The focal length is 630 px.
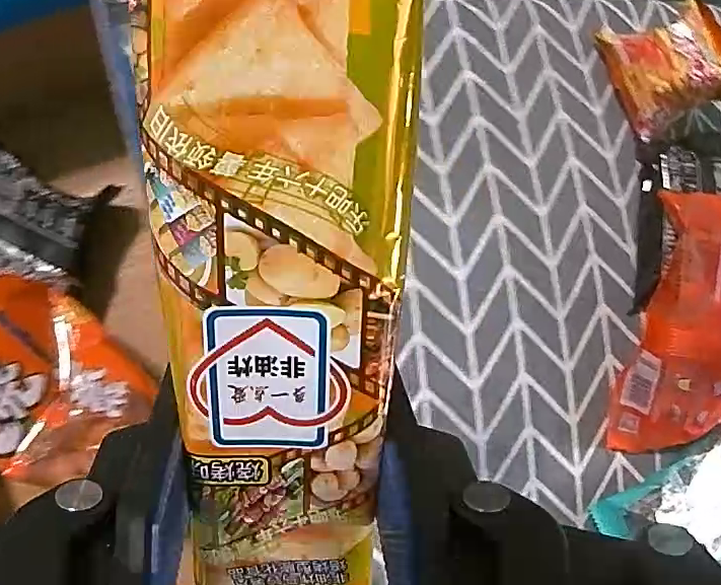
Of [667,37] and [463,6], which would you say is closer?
[667,37]

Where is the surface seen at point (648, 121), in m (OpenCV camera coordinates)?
(0.175, -0.096, 0.334)

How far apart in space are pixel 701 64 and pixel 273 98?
1.073 ft

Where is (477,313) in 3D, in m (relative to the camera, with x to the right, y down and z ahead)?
(0.062, 0.012, 0.325)

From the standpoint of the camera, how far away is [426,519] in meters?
0.083

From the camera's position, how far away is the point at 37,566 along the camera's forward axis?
0.209ft

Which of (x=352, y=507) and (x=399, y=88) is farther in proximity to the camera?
(x=352, y=507)

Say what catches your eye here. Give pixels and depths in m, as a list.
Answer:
- chevron-patterned table (515,185): 0.338 m
- long gold snack packet (282,185): 0.080 m

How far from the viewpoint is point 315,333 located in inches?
3.49

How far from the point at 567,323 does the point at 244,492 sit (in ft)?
0.883

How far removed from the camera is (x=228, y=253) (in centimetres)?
8.3

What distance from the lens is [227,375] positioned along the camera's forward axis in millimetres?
90

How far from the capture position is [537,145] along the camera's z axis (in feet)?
1.127

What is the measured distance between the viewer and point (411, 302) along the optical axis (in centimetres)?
32.1

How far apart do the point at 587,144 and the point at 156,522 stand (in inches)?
13.29

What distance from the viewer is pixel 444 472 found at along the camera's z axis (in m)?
0.092

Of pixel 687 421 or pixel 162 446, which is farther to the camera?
pixel 687 421

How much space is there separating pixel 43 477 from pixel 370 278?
206mm
